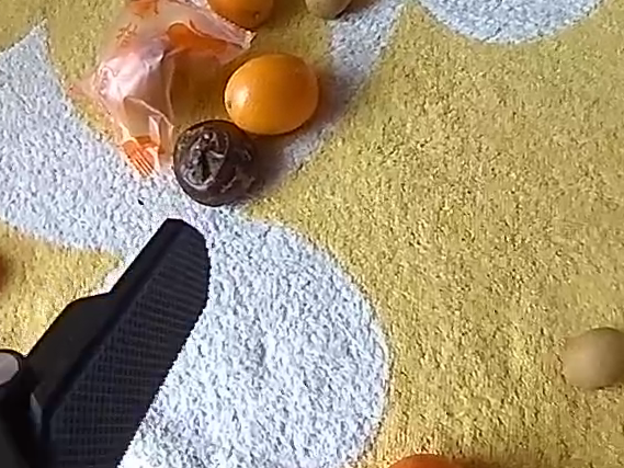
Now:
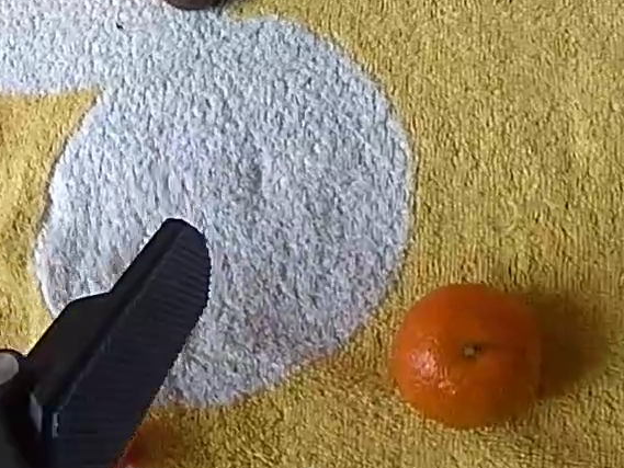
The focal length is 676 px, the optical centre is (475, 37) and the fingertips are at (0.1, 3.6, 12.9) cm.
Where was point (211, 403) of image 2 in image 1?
out of view
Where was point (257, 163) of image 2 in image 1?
[263, 343]
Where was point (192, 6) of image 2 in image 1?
[210, 202]
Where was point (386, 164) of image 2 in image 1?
[368, 358]
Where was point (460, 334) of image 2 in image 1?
out of view
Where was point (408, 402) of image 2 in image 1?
out of view
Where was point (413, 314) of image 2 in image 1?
out of view
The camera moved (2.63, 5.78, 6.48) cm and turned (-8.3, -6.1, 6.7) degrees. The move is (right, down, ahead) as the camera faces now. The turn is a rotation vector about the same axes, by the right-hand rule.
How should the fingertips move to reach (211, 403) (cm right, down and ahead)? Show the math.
In image 1: out of view, so can't triangulate
Estimated depth ≈ 18.1 cm
Right of the camera ≈ -8.5 cm
Down from the camera ≈ 11.7 cm
Offset = (right, down, depth) - fingertips = (-8.5, 11.7, 18.1) - (0.1, 3.6, 12.9) = (-8.6, 8.1, 5.2) cm
Would the fingertips close on that exact spot? no
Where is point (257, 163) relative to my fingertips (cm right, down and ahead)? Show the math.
In image 1: (263, 343)
Lens distortion: too large to triangulate
Estimated depth ≈ 22.2 cm
Right of the camera ≈ -7.5 cm
Down from the camera ≈ 4.4 cm
Offset = (right, down, depth) - fingertips = (-7.5, 4.4, 22.2) - (0.1, 3.6, 12.9) = (-7.6, 0.8, 9.3) cm
Would the fingertips close on that exact spot? no
